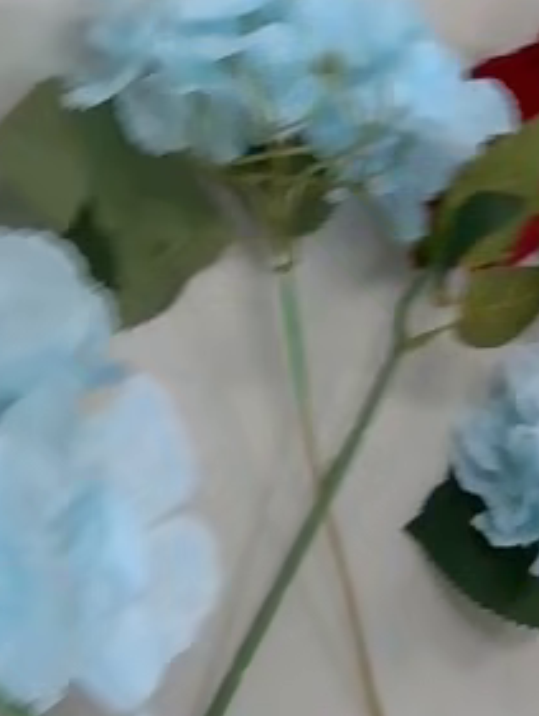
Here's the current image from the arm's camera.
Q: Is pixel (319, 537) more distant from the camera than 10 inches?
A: yes
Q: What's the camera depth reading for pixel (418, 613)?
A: Approximately 17.2 inches.
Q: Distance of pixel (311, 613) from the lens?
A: 15.6 inches from the camera.
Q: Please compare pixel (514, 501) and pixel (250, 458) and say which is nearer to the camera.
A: Pixel (250, 458) is in front.
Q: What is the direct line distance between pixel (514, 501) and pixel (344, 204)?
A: It's about 6.0 inches.
